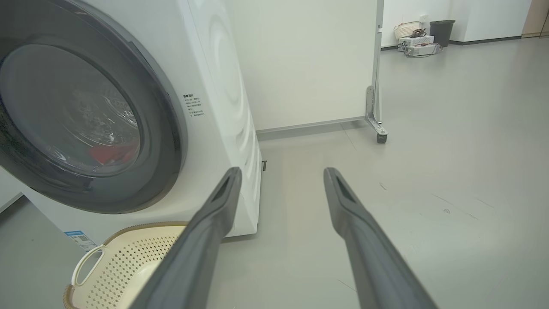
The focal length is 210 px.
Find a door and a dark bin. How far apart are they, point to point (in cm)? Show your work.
Door: pixel (167, 128), depth ≈ 42.1 cm
Dark bin: pixel (442, 32), depth ≈ 236.9 cm
Gap across the image ≈ 264.2 cm
Depth gap = 236.9 - 42.1 = 194.8 cm
Distance = √(gap across the image² + depth gap²) = √(264.2² + 194.8²) = 328.3 cm
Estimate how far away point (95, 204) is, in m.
0.52
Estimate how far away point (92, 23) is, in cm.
31.7
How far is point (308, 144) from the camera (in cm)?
115.9
